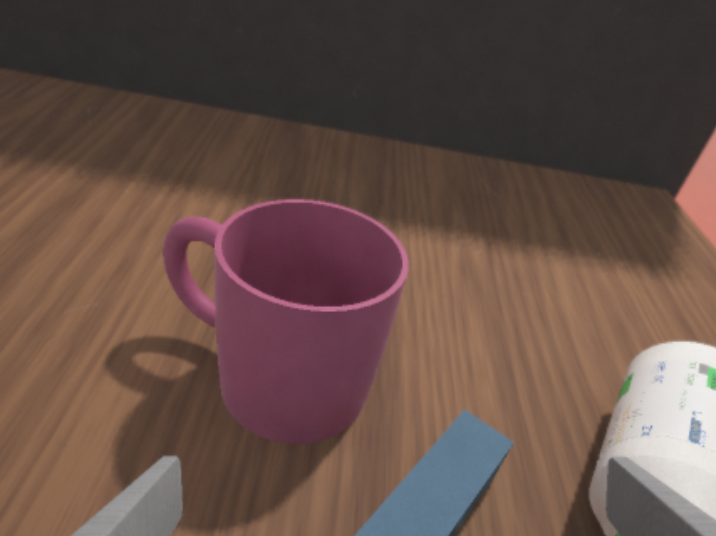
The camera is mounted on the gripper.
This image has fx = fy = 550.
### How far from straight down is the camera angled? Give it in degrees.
55

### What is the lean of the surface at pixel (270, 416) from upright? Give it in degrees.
4

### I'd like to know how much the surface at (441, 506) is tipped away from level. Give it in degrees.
0

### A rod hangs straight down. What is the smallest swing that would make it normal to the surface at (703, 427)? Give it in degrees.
7

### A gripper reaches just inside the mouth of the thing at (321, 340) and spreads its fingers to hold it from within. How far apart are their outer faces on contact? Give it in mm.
67

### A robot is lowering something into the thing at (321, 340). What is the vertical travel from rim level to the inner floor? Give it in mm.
67

